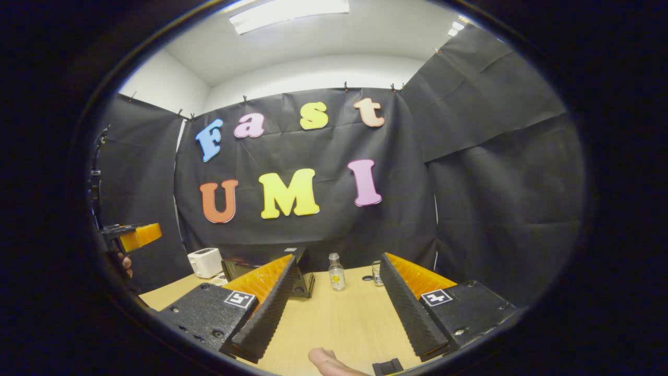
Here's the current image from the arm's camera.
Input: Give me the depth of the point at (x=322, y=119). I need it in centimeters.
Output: 102.1 cm.
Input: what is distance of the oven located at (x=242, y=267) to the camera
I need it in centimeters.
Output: 51.5 cm.
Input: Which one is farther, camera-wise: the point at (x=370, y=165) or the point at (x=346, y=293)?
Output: The point at (x=370, y=165).
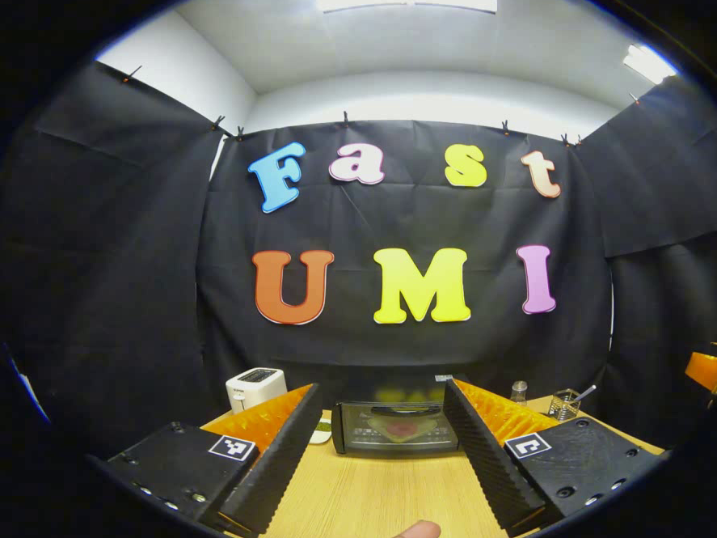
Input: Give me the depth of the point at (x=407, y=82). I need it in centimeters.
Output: 132.1 cm.
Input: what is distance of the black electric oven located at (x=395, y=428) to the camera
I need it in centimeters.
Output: 46.8 cm.
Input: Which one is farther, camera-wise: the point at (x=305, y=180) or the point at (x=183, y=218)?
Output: The point at (x=305, y=180).
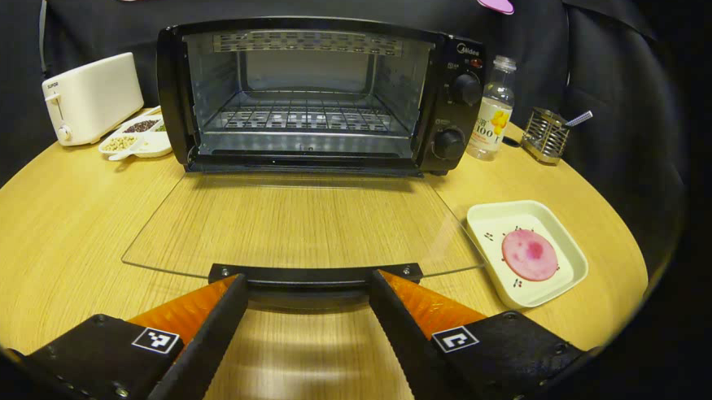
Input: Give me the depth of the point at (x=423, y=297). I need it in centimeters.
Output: 12.1 cm.
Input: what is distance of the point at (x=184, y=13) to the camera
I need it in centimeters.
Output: 34.0 cm.
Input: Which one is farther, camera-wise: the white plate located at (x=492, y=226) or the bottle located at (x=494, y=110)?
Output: The bottle.
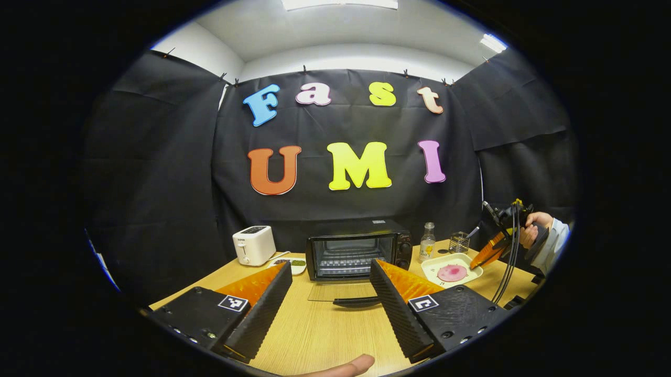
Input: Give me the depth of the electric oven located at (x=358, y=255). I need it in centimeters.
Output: 64.4 cm.
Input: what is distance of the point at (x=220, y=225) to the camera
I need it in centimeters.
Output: 83.1 cm.
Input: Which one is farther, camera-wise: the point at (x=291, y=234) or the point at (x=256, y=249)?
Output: The point at (x=291, y=234).
